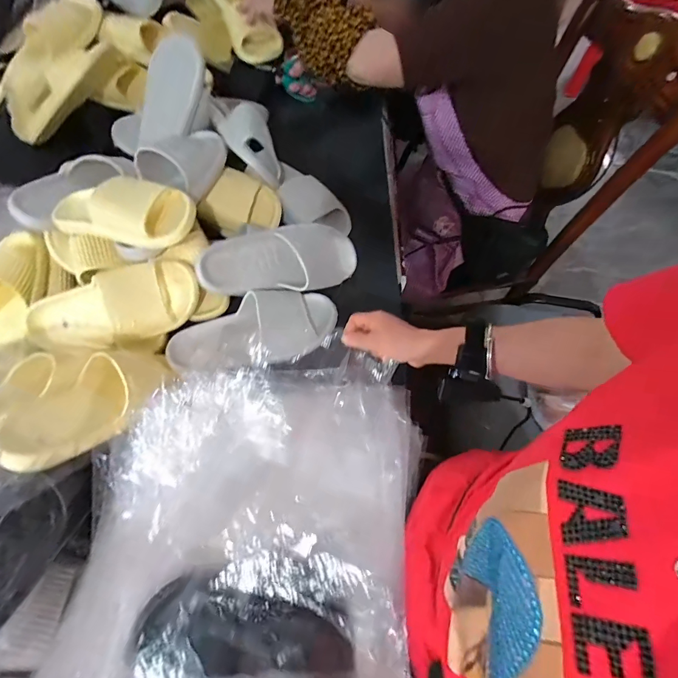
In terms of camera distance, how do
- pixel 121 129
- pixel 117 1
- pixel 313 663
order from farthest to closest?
pixel 117 1, pixel 121 129, pixel 313 663

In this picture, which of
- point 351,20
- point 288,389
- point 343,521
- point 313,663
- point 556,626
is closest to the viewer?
point 556,626

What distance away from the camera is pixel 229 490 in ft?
1.526

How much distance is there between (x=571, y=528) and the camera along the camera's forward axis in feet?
0.580

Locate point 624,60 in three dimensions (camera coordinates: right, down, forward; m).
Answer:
(0.586, -0.573, 0.809)

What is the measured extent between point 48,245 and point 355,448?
22.96 inches

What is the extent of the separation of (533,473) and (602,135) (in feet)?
3.650

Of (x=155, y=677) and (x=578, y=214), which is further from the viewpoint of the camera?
(x=578, y=214)

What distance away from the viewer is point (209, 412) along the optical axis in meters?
0.488

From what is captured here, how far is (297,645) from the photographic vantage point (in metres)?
0.347

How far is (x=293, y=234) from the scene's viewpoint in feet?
2.090

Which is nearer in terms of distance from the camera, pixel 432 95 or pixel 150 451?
pixel 150 451

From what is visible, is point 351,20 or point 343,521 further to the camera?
point 351,20

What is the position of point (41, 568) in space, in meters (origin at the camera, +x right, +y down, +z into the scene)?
(-0.308, 0.238, 0.407)

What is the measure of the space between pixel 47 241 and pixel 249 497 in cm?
53.4

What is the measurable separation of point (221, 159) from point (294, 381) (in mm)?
401

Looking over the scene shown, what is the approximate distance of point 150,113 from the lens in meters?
0.730

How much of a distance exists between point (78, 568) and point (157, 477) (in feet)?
0.391

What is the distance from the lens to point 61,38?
0.775 metres

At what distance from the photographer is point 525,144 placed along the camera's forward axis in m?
1.053

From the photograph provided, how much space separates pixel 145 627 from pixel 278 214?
62.4 centimetres

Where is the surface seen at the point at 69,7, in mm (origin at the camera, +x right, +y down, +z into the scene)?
(-539, -663, 787)

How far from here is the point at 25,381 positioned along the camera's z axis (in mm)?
523
